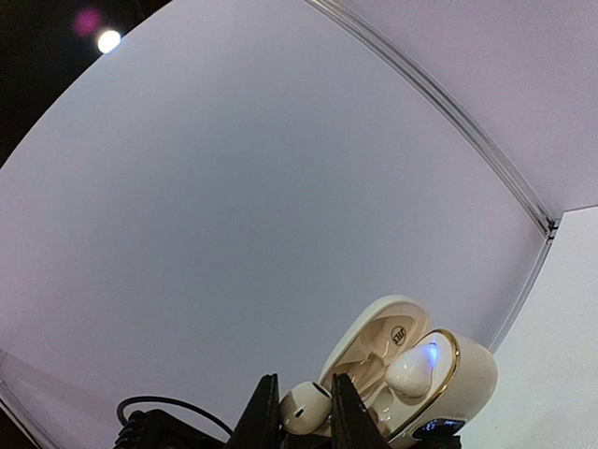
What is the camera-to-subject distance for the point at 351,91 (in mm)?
557

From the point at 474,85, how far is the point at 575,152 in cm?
22.9

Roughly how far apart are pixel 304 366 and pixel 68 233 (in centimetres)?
45.3

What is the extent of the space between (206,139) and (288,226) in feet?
0.652

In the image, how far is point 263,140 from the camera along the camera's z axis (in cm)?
51.8

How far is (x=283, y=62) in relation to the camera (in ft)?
1.777

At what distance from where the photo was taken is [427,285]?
0.536 meters

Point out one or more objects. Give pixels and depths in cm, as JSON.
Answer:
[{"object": "white earbud", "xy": [304, 408], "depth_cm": 8.7}, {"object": "case", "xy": [462, 374], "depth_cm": 6.8}]

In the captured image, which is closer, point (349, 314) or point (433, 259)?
point (349, 314)

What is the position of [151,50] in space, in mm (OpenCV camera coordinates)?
(-283, -330, 501)

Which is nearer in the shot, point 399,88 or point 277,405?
point 277,405

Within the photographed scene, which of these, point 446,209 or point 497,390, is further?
point 446,209

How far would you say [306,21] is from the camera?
0.560m

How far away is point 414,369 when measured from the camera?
74mm

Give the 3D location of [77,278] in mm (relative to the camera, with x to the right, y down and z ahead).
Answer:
(-371, 91, 435)

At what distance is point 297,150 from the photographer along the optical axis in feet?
1.724

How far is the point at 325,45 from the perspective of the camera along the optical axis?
560mm

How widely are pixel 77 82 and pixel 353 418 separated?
674 millimetres
